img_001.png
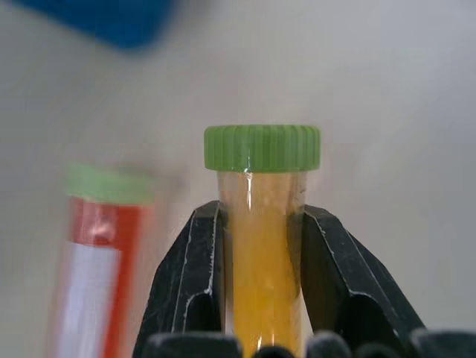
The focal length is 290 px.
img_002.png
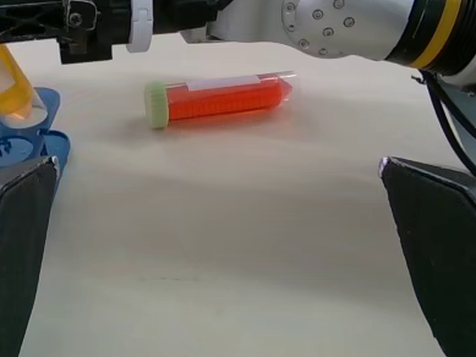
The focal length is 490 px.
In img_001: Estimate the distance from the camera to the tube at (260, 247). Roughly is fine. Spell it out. eighty-three millimetres
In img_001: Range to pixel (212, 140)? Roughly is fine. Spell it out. eighty-seven millimetres
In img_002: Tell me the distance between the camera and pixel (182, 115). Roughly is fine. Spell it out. three hundred sixty-nine millimetres
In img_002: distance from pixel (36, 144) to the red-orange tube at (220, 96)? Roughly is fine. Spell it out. one hundred forty-six millimetres
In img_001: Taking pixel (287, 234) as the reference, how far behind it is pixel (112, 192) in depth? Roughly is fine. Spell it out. forty-two millimetres
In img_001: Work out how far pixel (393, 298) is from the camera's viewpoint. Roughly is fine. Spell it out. fifty-nine millimetres
